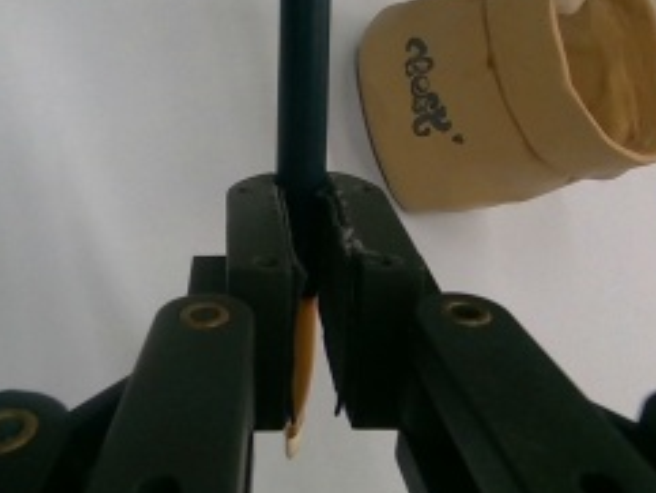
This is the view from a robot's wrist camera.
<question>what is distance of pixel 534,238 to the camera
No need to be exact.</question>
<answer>Somewhere near 0.27 meters.</answer>
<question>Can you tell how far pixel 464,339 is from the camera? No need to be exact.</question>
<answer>Estimated at 0.07 meters.</answer>
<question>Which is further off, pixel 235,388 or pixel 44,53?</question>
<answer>Pixel 44,53 is further.</answer>
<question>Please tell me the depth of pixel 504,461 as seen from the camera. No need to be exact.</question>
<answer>It's roughly 0.06 meters from the lens.</answer>
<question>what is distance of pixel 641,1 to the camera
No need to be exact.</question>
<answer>Approximately 0.20 meters.</answer>
